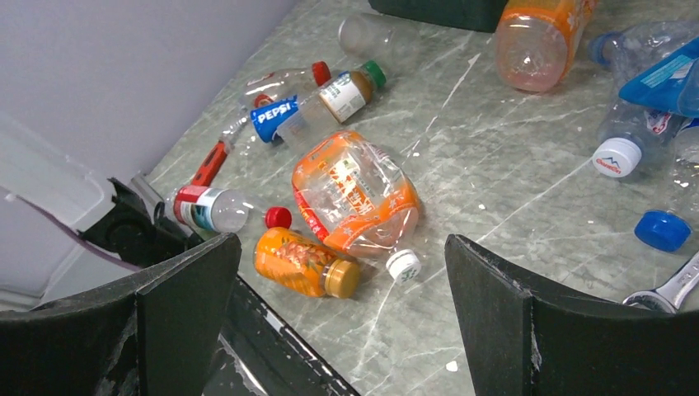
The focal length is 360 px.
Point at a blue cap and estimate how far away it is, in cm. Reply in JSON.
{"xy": [663, 231], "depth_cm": 26.9}
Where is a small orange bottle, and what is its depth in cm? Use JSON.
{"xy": [294, 261], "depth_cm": 37.2}
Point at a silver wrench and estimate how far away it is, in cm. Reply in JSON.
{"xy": [661, 299], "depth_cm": 27.1}
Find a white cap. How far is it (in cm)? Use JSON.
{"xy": [617, 156], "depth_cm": 29.8}
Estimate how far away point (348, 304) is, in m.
0.389
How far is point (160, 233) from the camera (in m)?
0.488
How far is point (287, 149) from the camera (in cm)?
56.6
